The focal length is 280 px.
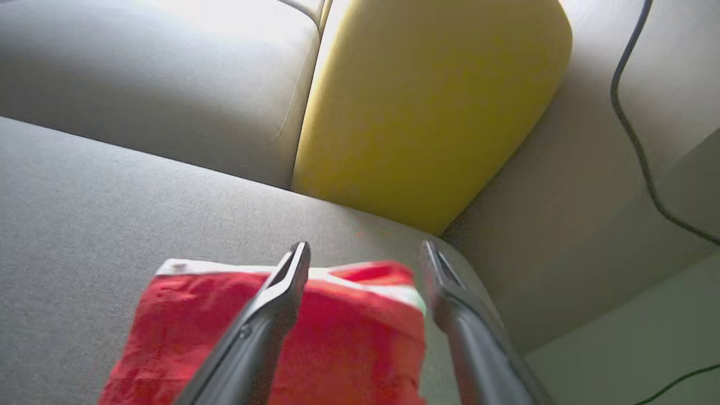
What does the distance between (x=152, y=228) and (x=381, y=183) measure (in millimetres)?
298

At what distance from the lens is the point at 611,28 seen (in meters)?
0.332

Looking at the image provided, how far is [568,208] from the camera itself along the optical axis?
0.344 m

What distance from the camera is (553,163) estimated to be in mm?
369

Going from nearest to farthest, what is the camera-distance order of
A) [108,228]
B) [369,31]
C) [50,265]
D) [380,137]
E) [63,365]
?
[63,365]
[50,265]
[108,228]
[369,31]
[380,137]

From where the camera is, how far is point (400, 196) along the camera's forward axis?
45.9 centimetres

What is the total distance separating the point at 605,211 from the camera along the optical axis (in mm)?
310

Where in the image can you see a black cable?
(635,140)

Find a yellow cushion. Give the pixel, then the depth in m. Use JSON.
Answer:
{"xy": [428, 111], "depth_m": 0.372}

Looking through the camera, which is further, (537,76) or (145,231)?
(537,76)

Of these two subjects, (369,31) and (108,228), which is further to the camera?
(369,31)

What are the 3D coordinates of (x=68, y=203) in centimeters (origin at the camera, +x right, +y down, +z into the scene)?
(-26.0, 0.1, 23.9)

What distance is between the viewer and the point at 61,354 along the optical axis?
0.532ft

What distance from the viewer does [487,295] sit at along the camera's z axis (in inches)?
16.53

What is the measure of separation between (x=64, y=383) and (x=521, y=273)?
1.515 feet

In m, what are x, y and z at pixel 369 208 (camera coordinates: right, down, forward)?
(0.015, 0.010, 0.471)

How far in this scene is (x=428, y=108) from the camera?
36.9 centimetres

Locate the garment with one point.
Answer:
(349,337)

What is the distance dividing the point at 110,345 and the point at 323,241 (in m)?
0.197

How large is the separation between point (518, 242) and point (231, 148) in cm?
47.2
